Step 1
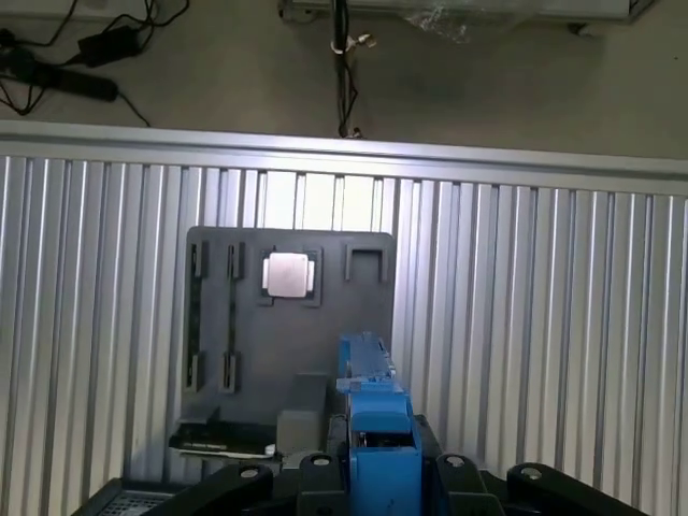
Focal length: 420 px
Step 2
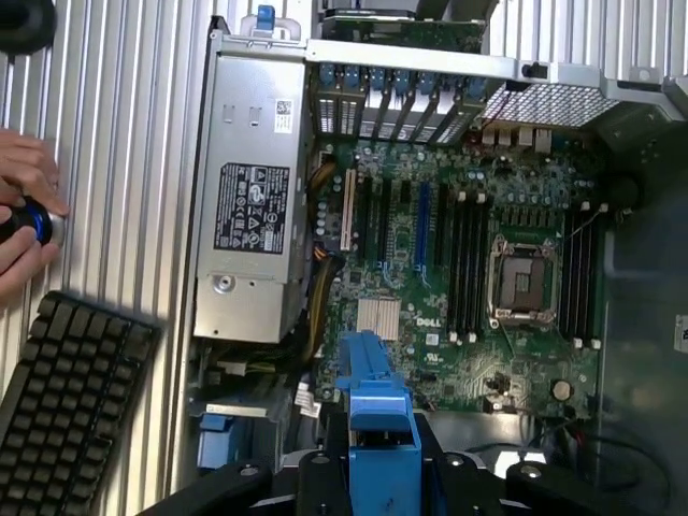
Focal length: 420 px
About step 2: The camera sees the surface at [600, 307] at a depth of 46.5cm.
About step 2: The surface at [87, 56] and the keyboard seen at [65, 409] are 39.4cm apart.
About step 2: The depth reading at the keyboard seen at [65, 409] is 43.2cm.
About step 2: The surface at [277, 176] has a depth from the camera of 31.3cm.
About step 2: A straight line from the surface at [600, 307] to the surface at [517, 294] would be 9.5cm long.
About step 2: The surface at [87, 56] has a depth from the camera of 48.5cm.
